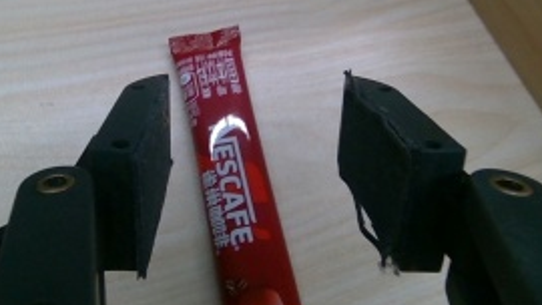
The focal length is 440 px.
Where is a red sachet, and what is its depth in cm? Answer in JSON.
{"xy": [251, 255], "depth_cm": 12.6}
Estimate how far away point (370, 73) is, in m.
0.17
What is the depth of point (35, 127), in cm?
15.2
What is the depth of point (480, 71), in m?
0.17
